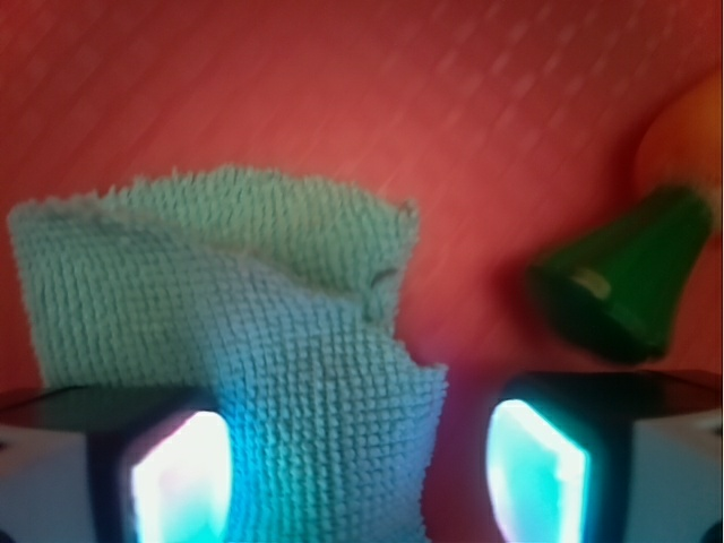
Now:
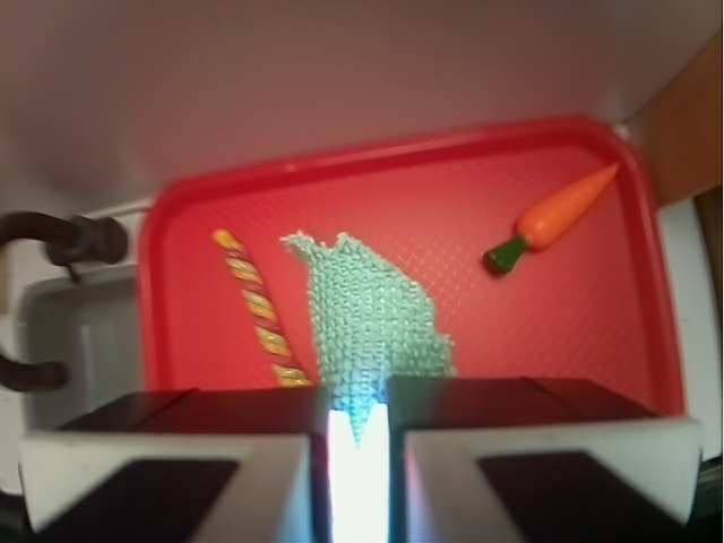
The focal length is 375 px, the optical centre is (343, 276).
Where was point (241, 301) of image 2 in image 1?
out of view
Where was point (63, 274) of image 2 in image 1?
out of view
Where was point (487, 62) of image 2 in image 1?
out of view
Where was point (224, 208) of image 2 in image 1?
out of view
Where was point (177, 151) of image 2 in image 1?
out of view
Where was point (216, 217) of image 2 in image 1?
out of view
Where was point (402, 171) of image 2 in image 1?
out of view
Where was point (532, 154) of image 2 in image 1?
out of view
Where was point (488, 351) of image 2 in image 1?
out of view
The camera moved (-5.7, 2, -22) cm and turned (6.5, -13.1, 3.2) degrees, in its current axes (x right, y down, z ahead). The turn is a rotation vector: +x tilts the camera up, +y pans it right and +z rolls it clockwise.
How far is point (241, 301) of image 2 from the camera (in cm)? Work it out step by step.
In image 1: out of view, so can't triangulate
Depth ≈ 31.3 cm
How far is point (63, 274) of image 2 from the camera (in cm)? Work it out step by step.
In image 1: out of view, so can't triangulate
Depth ≈ 35.8 cm
